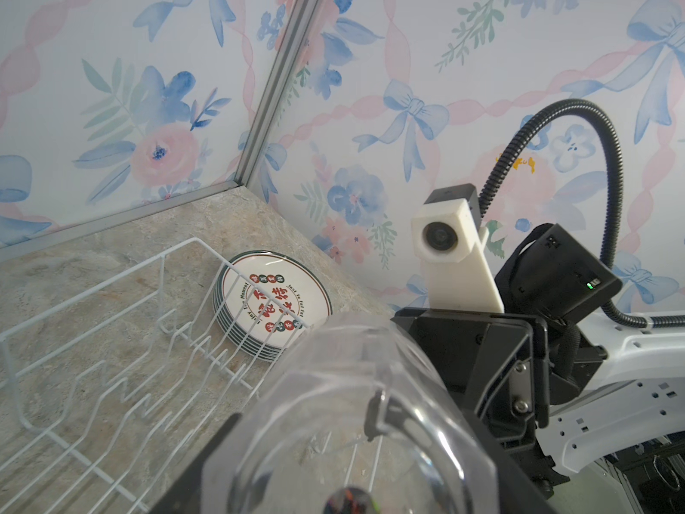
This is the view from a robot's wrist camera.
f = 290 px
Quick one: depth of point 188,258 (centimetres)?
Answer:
50.8 centimetres
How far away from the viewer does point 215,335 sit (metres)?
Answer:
0.437 metres
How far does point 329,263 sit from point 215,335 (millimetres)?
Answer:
338 millimetres
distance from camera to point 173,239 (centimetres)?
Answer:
51.8 centimetres
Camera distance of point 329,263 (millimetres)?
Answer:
719 millimetres
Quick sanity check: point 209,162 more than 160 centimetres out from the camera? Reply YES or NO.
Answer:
NO
